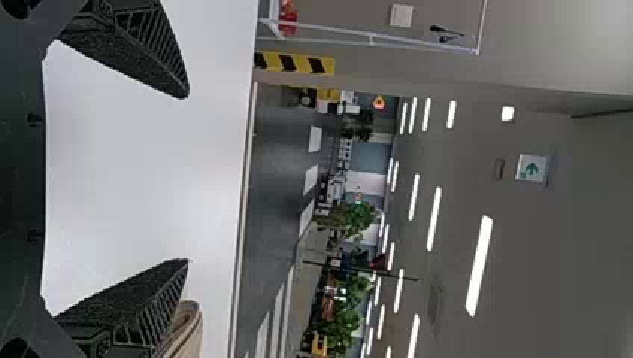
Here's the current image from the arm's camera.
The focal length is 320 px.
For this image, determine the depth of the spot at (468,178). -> 4.85 m.
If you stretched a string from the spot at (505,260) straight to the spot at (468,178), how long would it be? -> 1.74 m.
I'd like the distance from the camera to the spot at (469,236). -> 4.48 m.
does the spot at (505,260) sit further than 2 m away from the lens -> Yes.
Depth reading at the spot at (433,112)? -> 7.79 m.
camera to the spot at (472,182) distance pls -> 4.63 m.
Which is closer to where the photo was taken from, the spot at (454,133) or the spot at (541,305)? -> The spot at (541,305).
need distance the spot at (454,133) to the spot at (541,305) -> 3.74 m.
